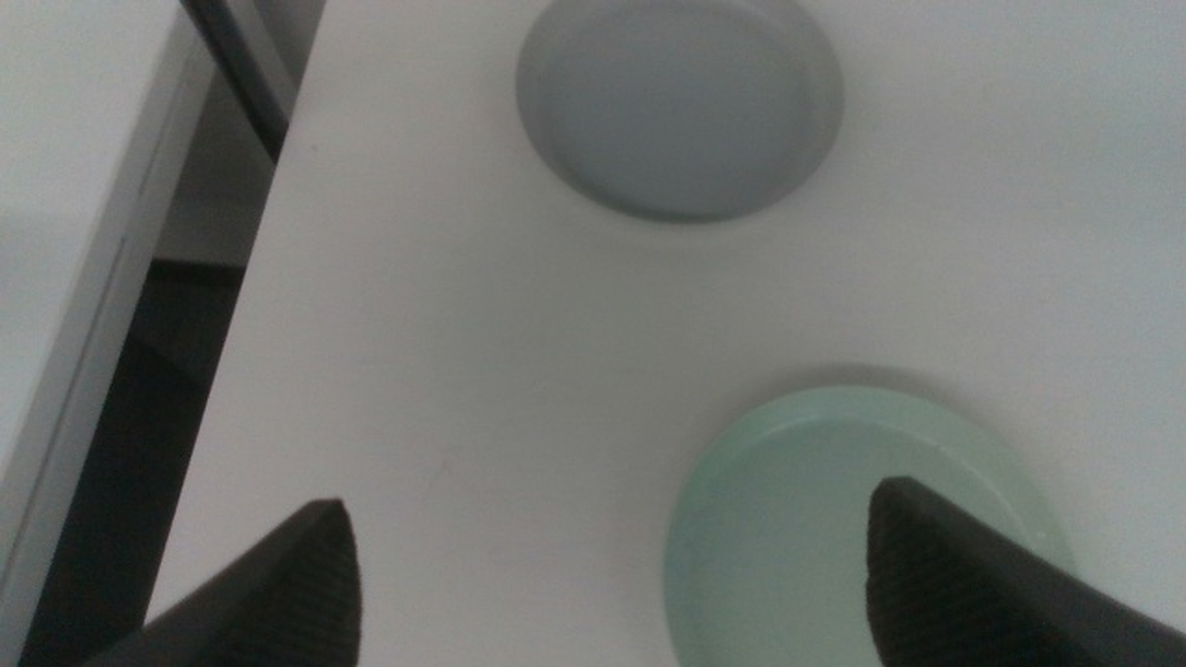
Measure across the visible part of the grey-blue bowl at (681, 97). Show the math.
Physical span ≈ 19.0 cm
Edges: (521, 111), (842, 111)
Span in pixels = 842 − 521 = 321 px
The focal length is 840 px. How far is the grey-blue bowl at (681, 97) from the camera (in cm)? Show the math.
Distance = focal length × physical span ÷ span in pixels = 840 × 19.0 ÷ 321 = 49.7 cm
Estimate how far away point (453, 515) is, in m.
0.401
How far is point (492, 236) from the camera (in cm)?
46.5
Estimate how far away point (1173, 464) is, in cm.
41.2
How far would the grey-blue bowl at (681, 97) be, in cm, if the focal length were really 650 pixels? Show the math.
Distance = focal length × physical span ÷ span in pixels = 650 × 19.0 ÷ 321 = 38.5 cm
